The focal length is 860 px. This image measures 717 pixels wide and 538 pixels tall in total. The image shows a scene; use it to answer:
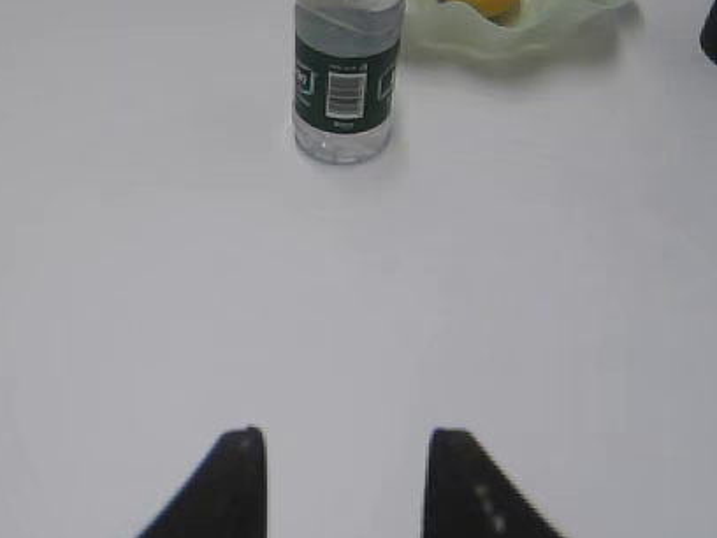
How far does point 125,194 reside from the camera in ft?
1.566

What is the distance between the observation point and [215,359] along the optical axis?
1.340 feet

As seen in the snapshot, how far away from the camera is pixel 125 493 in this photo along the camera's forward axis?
0.361 m

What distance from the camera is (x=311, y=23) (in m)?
0.446

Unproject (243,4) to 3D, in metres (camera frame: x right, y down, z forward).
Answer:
(-0.082, -0.188, 0.610)

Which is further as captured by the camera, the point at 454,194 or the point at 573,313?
the point at 454,194

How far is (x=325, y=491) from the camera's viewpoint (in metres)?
0.368

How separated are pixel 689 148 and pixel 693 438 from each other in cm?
20.9

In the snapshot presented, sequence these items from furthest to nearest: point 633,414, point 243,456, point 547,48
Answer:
point 547,48 > point 633,414 > point 243,456

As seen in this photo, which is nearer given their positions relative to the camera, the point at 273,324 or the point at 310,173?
the point at 273,324

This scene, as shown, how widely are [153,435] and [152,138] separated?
0.663ft

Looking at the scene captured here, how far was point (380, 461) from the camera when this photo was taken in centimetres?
37.9

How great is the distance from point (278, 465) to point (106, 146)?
232mm

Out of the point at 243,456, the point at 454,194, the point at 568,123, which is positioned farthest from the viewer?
the point at 568,123

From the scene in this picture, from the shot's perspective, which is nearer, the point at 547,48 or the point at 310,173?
the point at 310,173

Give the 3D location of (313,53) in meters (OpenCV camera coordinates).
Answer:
(-0.024, -0.114, 0.455)

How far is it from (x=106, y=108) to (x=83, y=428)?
0.742ft

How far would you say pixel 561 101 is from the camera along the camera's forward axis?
1.837ft

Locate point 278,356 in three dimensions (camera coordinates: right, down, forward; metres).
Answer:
(-0.038, 0.042, 0.412)

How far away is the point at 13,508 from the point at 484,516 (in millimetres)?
311

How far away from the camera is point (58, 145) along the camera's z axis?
0.500m

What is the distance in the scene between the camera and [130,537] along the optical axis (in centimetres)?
34.9

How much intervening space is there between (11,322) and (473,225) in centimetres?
24.5
